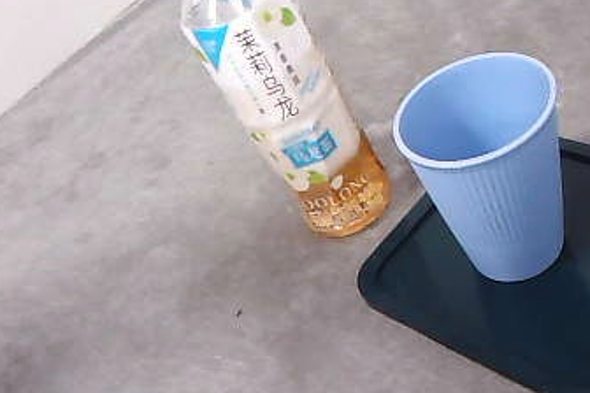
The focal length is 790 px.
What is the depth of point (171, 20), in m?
0.832
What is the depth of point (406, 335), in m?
0.466
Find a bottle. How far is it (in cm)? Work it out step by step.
Position in the image: (239, 20)
Edges: (225, 96), (317, 48)
Size in pixels = √((317 − 225)² + (96 − 48)²) = 104 px
Actual size ≈ 5.8 cm
Depth = focal length × actual size / size in pixels = 790 × 5.8 / 104 = 44.1 cm
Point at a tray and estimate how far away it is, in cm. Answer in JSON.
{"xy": [580, 334], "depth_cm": 42.0}
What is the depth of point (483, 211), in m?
0.401
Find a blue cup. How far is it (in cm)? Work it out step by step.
Position in the image: (478, 123)
Edges: (471, 56), (485, 276)
Size in pixels = √((485 − 471)² + (276 − 56)²) = 220 px
Actual size ≈ 12.3 cm
Depth = focal length × actual size / size in pixels = 790 × 12.3 / 220 = 44.2 cm
